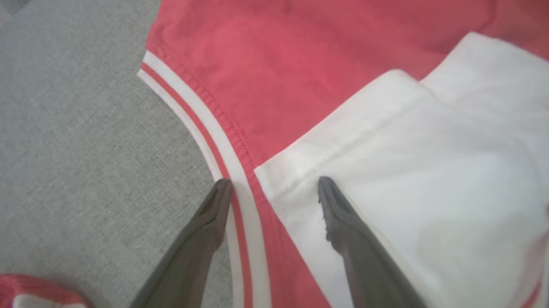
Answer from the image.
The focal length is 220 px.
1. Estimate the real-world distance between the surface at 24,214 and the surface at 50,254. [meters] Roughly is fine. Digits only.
0.03
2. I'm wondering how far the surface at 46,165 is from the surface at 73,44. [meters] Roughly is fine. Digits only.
0.09
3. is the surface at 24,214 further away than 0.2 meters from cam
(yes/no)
No
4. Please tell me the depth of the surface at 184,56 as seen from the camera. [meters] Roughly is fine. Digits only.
0.13
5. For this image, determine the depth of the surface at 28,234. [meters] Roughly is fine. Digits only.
0.12
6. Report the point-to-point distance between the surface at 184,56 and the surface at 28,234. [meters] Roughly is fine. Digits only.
0.13
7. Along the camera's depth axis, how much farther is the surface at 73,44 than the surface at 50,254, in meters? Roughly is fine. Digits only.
0.03
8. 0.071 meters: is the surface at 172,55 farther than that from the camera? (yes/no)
Yes
